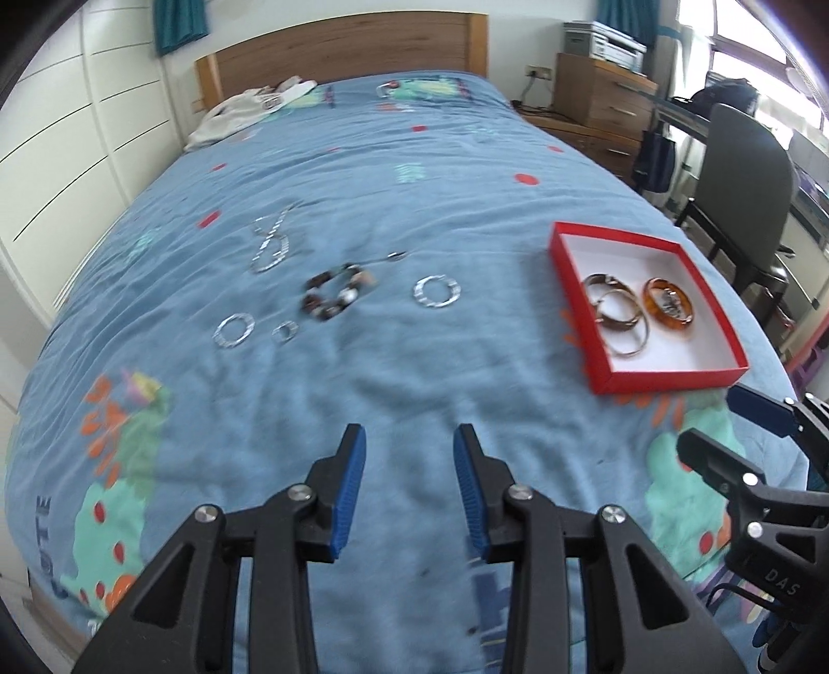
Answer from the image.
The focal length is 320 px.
**What's the minimum gripper opening that fits around the silver charm at 453,284 (metres)? Return JSON.**
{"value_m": 0.044}

**Taking depth into account, what's the distance between the blue bedspread at 145,422 and the silver charm at 453,284 (metres)? Return JSON.**
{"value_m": 0.338}

**which is deeper the white garment at 237,113 or the silver charm at 453,284
Return JSON.**
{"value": "white garment"}

**Which is nearer in depth, the blue bedspread at 145,422 or the red box at 605,249? Return JSON.**
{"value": "blue bedspread"}

**How far is the white garment at 237,113 located from the red box at 605,249 (metres)? Return JSON.**
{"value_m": 1.454}

